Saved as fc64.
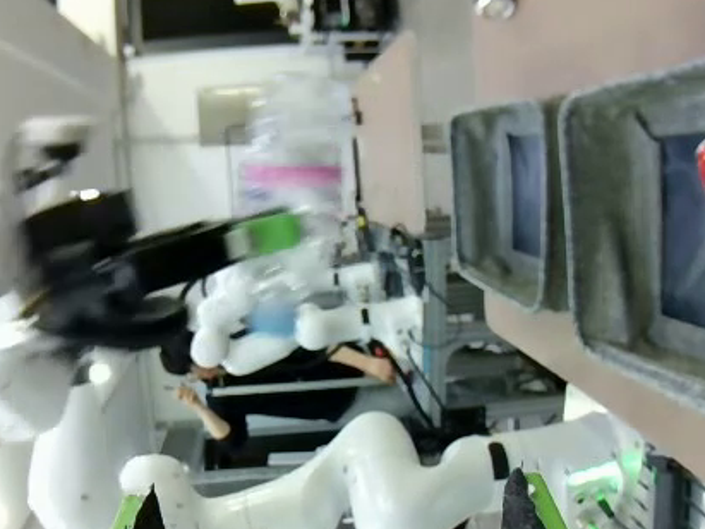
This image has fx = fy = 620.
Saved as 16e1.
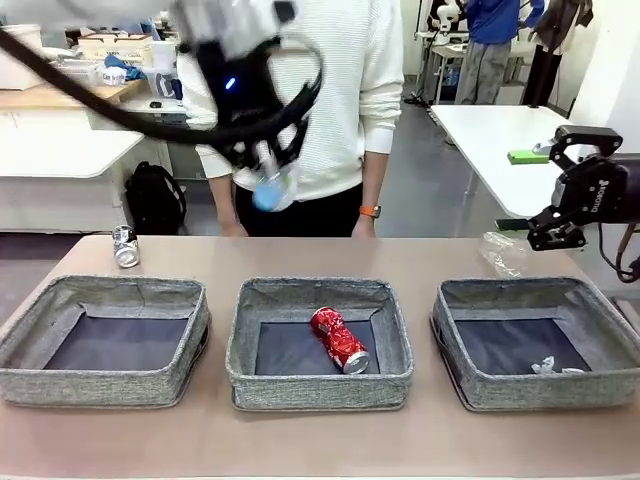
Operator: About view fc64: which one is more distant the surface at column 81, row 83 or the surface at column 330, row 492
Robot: surface at column 81, row 83
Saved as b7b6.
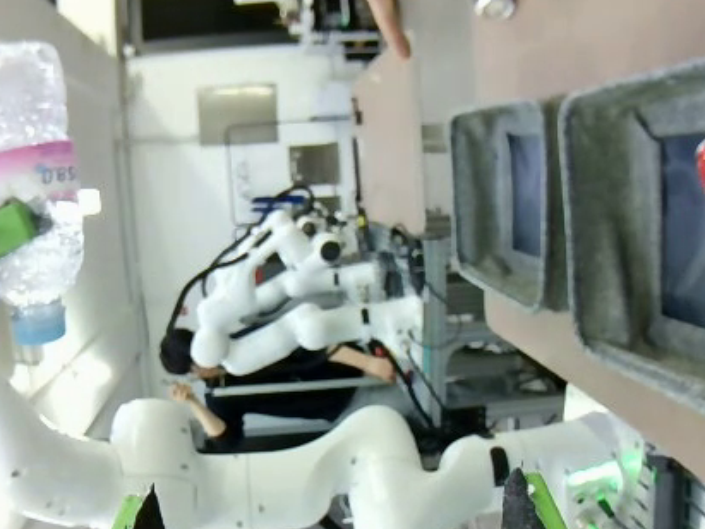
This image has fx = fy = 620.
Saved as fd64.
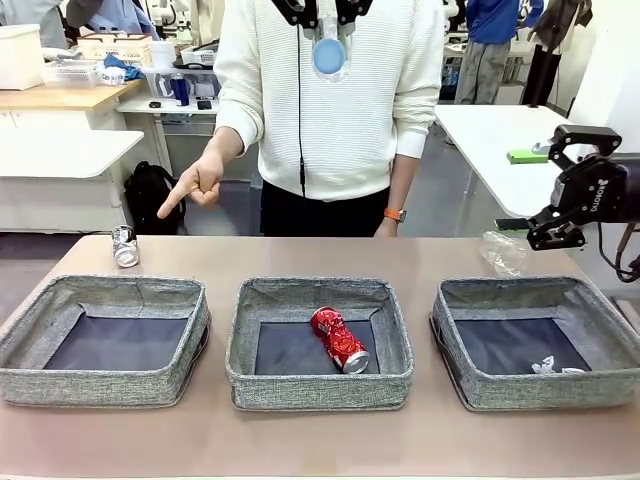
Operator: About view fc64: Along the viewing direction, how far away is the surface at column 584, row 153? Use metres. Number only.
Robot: 0.52
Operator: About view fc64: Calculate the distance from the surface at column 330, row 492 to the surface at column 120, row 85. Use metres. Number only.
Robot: 6.24
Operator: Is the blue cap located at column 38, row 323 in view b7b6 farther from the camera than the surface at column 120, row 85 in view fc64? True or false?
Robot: false
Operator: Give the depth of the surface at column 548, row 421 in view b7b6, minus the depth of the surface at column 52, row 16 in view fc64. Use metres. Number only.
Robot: -1.93
